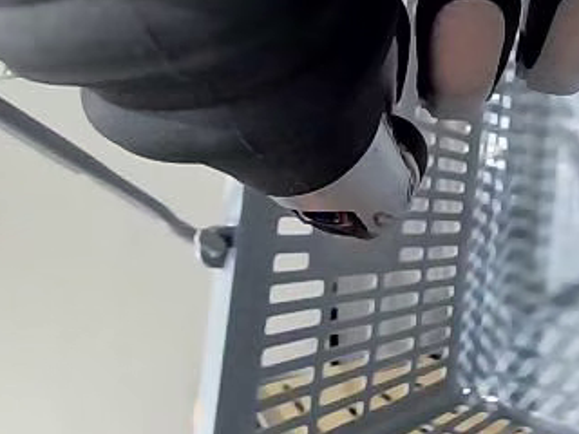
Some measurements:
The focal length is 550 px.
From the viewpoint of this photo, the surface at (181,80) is 0.062 m away.
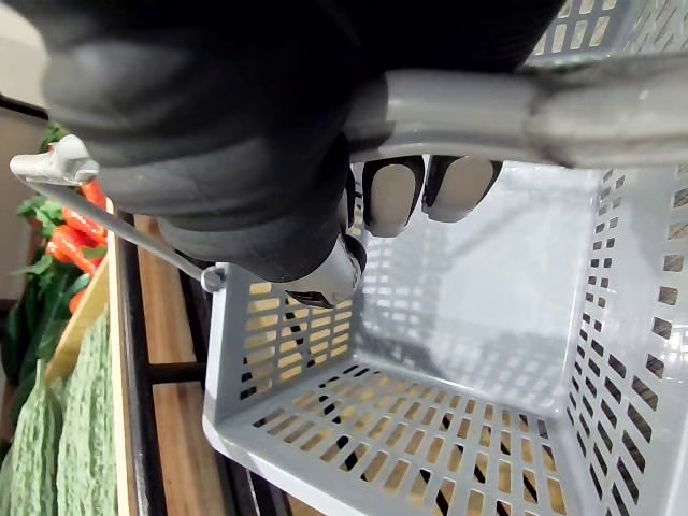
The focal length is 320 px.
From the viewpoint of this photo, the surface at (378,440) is 0.242 m away.
